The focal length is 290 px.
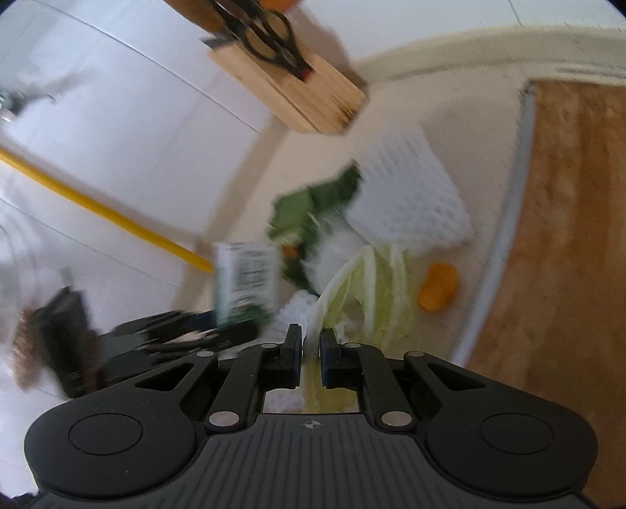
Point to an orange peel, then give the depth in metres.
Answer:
(438, 286), 0.188 metres

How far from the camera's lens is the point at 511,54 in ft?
0.663

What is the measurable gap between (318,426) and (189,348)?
7.50 inches

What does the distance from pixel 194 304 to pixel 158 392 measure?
482 mm

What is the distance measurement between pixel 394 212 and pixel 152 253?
42.1cm

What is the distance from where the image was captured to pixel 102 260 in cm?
40.6

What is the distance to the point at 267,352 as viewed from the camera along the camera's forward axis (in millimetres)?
93

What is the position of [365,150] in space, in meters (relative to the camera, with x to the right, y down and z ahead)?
(0.064, -0.137, 0.333)

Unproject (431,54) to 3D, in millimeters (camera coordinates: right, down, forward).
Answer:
(149, -262, 275)

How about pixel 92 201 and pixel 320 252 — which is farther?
pixel 92 201

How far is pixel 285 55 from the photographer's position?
0.976ft

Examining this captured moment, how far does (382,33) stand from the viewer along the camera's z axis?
29.5 centimetres

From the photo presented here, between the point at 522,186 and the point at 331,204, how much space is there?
0.594ft

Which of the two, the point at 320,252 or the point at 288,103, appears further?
the point at 288,103

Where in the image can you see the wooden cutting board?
(567, 235)

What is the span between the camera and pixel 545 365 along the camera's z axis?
0.366ft

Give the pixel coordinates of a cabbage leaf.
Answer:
(372,294)

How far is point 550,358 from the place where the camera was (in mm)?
111

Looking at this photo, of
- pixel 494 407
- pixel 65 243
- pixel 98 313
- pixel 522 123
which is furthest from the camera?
pixel 98 313

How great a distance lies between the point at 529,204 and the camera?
0.149m
